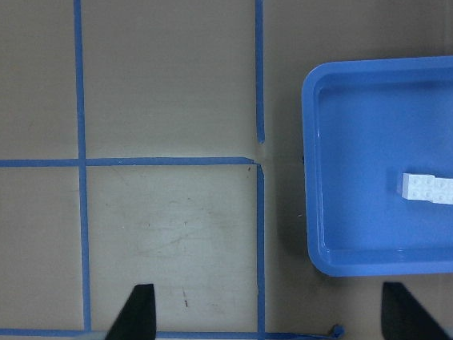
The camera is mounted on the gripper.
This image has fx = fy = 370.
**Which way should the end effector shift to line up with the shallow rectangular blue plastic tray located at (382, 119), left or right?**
Right

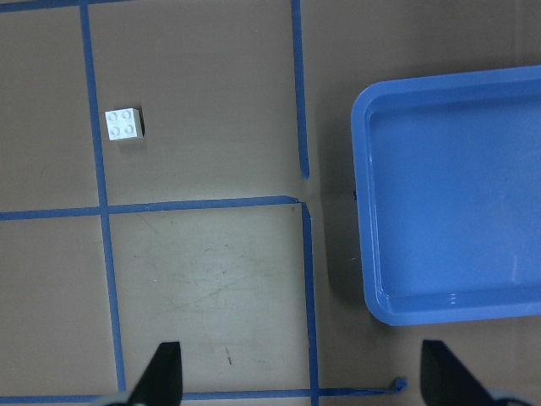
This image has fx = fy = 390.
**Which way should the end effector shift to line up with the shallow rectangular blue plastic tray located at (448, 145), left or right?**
Right

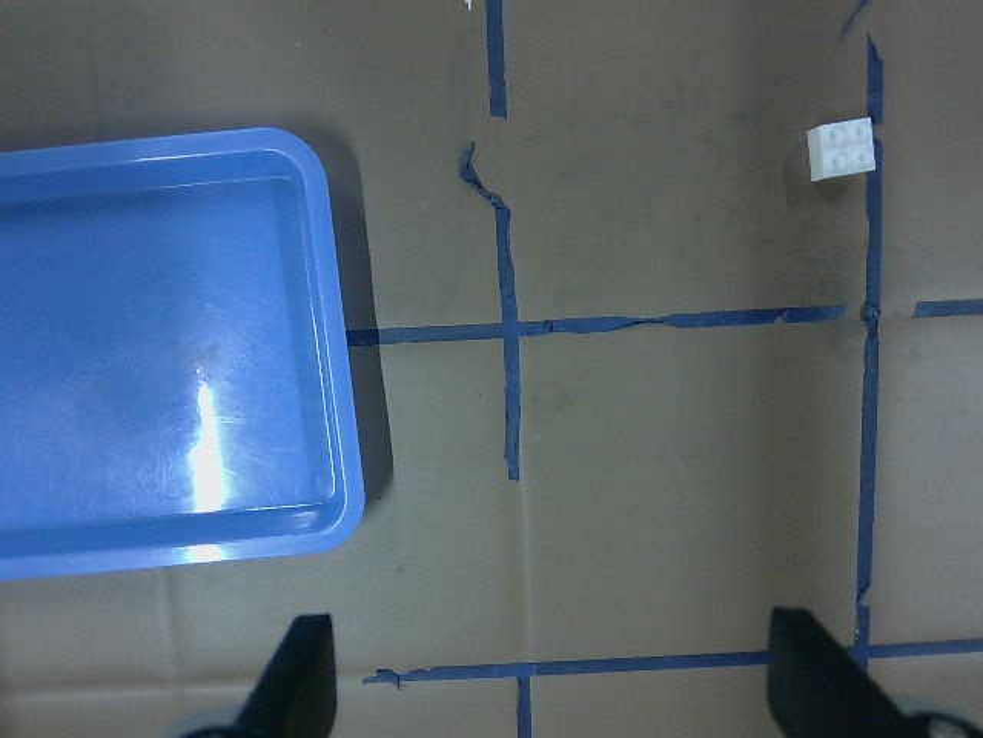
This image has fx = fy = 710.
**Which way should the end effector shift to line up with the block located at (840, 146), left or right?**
Right

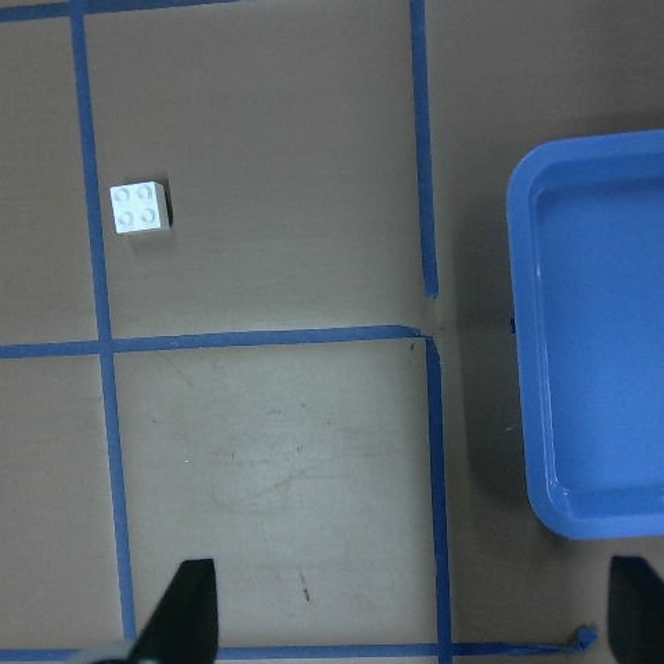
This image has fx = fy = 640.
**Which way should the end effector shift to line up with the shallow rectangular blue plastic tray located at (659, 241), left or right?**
Right

